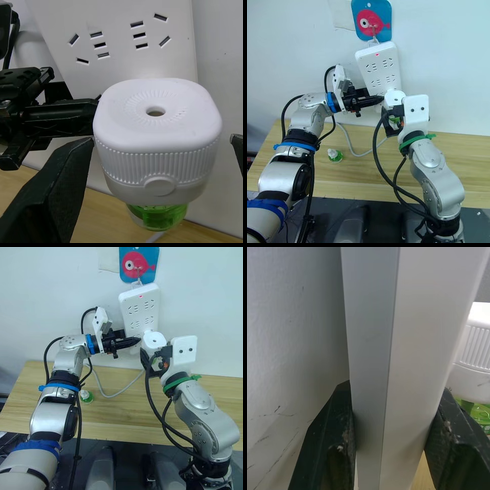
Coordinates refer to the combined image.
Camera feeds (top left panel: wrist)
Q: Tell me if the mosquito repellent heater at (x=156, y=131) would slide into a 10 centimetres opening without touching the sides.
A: Yes.
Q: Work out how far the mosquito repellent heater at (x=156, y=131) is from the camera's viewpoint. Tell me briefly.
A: The mosquito repellent heater at (x=156, y=131) lies at roughly 7.8 centimetres from the camera.
